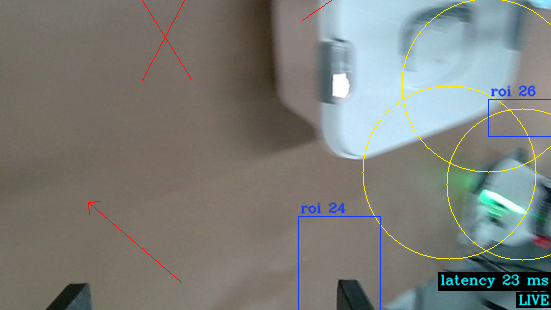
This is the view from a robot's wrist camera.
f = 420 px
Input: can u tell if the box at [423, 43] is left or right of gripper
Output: Right
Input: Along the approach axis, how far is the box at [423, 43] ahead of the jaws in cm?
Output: Approx. 33.0 cm
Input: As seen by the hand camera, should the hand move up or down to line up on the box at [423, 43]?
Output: Up
